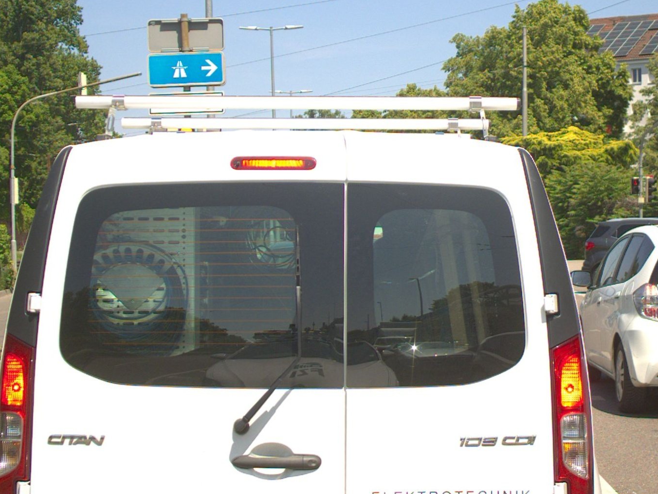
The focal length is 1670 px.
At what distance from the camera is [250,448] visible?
4.43 m

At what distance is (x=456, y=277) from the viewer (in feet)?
15.8

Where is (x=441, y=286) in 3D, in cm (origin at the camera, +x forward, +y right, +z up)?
(517, 35, -12)

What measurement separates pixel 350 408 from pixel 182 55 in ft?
73.1

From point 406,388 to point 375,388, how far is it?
125mm

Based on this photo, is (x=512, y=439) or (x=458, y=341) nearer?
(x=512, y=439)

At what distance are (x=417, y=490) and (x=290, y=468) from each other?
1.11ft

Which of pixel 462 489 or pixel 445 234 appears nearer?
pixel 462 489

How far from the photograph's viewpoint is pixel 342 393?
14.4 ft

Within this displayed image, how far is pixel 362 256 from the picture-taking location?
438 centimetres

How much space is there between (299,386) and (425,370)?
362 mm

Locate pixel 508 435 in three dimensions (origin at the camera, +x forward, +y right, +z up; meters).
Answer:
(4.41, 0.48, -0.50)

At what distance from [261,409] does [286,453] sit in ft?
0.44

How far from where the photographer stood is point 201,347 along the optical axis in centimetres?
444

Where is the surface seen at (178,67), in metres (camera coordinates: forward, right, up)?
(26.31, -2.37, 2.81)

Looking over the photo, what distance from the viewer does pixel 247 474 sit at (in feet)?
14.3

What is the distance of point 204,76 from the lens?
26271 millimetres

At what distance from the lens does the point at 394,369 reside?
14.5ft

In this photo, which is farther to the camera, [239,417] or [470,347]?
[470,347]

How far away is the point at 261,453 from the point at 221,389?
0.20 meters

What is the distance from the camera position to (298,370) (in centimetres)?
441
